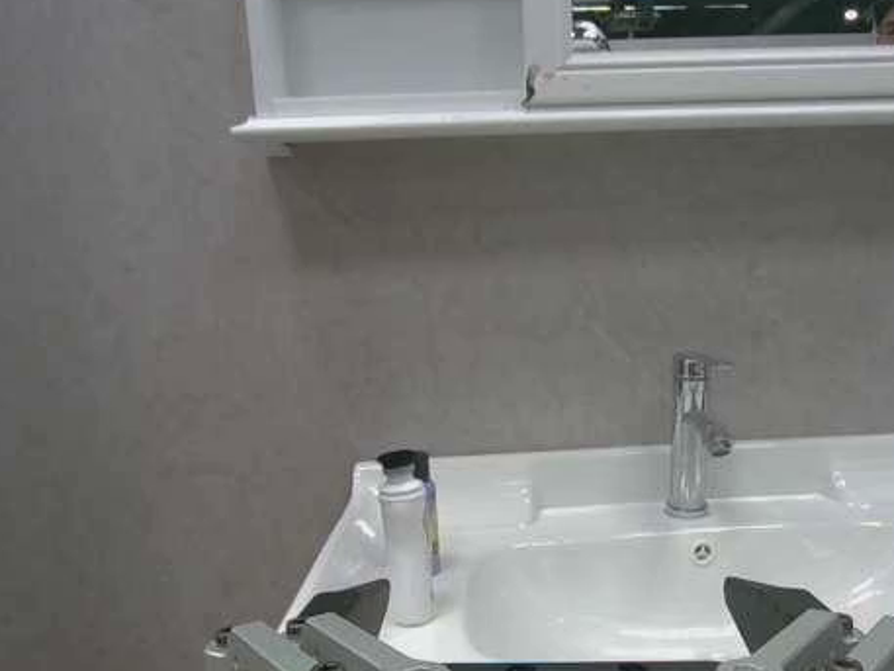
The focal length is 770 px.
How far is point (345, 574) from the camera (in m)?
0.691
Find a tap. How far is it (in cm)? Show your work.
Location: (701, 437)
Edges: (696, 516), (705, 354)
Apparent span = sqrt((705 - 696)^2 + (516 - 354)^2) = 162 px
True span: about 19.0 cm
Distance = focal length * true span / apparent span = 770 * 19.0 / 162 = 90.3 cm
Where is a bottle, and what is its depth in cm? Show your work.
Location: (409, 560)
Edges: (400, 452), (412, 624)
Apparent span = sqrt((412 - 400)^2 + (624 - 452)^2) = 172 px
True span: about 14.3 cm
Distance = focal length * true span / apparent span = 770 * 14.3 / 172 = 64.0 cm
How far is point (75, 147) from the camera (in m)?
0.854
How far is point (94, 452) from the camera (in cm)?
92.2
